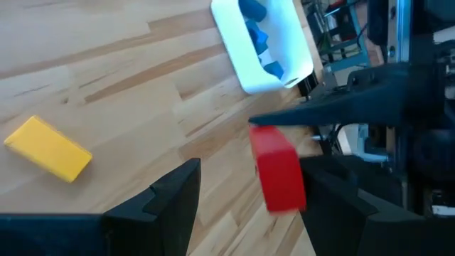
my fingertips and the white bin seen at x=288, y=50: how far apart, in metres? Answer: 0.413 metres
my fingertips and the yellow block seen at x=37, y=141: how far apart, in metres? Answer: 0.200 metres
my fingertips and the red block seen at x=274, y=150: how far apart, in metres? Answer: 0.029 metres
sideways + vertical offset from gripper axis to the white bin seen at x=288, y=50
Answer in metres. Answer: 0.108 metres to the right; 0.048 metres up
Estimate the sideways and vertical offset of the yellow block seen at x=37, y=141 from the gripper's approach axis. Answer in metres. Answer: 0.178 metres to the left; 0.022 metres down
